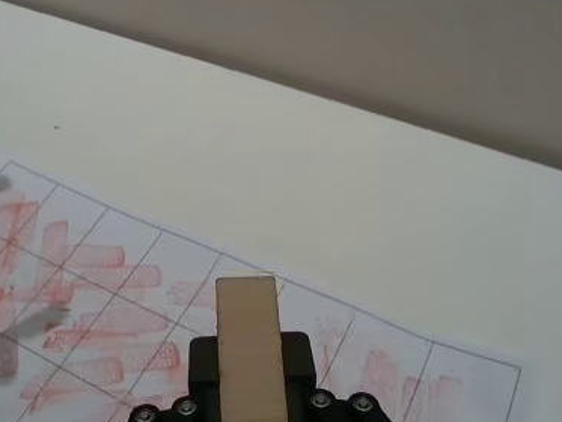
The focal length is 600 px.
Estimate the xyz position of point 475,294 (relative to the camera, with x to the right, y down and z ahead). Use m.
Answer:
(0.078, 0.034, 0.248)

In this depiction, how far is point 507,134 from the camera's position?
0.971 ft

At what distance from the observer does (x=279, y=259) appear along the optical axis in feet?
0.86

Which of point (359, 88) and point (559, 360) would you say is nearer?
point (559, 360)

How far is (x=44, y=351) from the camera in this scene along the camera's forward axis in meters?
0.25

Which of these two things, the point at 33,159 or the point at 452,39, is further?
the point at 33,159

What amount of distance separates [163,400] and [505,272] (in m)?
0.15

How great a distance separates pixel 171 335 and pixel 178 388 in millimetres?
23

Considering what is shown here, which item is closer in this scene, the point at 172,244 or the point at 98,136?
the point at 172,244

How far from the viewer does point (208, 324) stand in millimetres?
249

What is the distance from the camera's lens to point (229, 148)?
0.985 ft

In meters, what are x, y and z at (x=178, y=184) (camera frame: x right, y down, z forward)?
(-0.051, -0.013, 0.290)

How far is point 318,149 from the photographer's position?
0.30m

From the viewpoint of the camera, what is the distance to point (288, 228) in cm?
27.2

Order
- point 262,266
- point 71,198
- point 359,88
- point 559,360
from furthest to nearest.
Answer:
point 359,88 > point 71,198 > point 262,266 > point 559,360

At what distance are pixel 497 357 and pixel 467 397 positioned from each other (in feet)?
0.07

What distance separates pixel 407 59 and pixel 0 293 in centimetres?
22.3

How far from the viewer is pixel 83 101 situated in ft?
1.07

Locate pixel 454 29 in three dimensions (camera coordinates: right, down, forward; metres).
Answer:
(0.077, -0.082, 0.270)

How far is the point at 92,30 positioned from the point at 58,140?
0.09m

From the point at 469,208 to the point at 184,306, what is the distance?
0.435 ft

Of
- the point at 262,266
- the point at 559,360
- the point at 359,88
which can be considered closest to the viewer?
the point at 559,360

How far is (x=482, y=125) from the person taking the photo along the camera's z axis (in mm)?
299
